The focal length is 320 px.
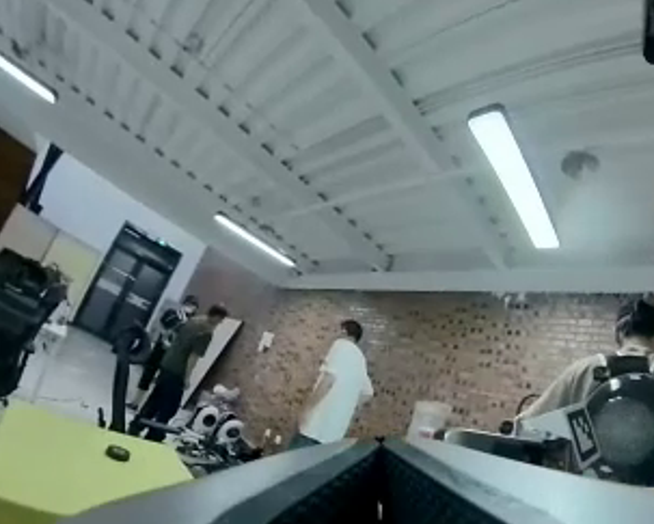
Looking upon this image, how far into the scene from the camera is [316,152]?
9.026ft

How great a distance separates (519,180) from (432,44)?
87.6 centimetres

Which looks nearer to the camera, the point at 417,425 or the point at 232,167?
the point at 417,425

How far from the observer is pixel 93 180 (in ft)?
20.36

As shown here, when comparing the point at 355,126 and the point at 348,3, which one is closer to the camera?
the point at 348,3

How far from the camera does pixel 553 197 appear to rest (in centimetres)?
204.0

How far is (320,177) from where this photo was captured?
10.112ft

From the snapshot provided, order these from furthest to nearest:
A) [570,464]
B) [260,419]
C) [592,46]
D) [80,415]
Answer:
1. [260,419]
2. [80,415]
3. [592,46]
4. [570,464]

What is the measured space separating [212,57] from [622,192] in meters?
3.08

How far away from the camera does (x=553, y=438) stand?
0.23 meters

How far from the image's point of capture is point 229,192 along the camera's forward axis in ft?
13.35

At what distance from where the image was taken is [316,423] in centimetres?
210.6

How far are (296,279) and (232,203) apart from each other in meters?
1.65

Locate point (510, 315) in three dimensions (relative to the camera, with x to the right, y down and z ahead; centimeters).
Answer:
(156.5, 46.2, 249.8)

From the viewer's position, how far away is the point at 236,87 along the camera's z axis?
2.37 metres

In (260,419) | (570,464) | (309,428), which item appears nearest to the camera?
(570,464)

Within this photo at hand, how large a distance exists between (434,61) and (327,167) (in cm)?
142.9

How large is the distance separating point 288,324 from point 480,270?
9.653 ft

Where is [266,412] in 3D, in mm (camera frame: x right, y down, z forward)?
(-847, 2020, 4150)

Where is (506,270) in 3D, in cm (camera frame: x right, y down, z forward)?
(164.7, 7.2, 272.8)

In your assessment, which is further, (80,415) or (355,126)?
(80,415)

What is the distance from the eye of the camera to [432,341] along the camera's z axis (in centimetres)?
294.7

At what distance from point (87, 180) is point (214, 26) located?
597.7 cm
